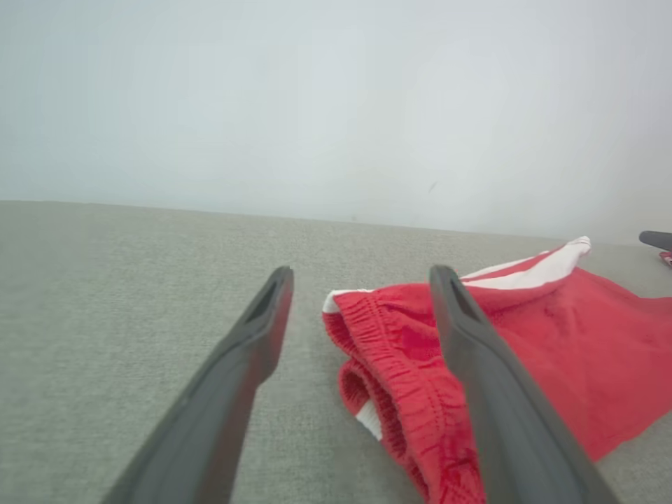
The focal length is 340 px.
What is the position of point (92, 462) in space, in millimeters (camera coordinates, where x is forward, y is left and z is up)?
(148, 108, -93)

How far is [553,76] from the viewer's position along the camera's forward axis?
0.485 meters

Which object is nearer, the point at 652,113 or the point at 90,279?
the point at 90,279

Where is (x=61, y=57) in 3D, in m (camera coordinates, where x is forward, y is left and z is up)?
(0.423, 0.332, 0.235)

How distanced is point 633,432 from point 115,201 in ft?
2.078

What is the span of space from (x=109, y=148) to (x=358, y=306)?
1.565 feet

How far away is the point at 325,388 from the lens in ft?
0.629

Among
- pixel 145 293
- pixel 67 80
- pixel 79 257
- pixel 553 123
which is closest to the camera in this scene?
pixel 145 293

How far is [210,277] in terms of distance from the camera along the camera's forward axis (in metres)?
0.262

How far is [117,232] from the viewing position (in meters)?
0.305

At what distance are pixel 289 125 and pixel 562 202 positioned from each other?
49.9 centimetres

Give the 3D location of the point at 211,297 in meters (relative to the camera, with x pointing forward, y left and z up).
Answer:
(0.244, 0.088, -0.032)

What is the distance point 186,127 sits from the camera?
0.476 meters

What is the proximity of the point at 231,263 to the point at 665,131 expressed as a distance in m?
0.743

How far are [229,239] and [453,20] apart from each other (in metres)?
0.401

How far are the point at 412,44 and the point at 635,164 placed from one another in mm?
469

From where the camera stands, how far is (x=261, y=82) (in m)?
0.458

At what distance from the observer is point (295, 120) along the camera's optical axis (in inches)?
19.11

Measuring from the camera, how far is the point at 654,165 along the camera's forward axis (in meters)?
0.579

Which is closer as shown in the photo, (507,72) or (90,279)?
(90,279)

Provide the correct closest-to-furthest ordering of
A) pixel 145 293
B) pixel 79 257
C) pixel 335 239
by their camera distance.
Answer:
1. pixel 145 293
2. pixel 79 257
3. pixel 335 239

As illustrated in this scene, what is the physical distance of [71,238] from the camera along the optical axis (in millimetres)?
291

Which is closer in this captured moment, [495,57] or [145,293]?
[145,293]
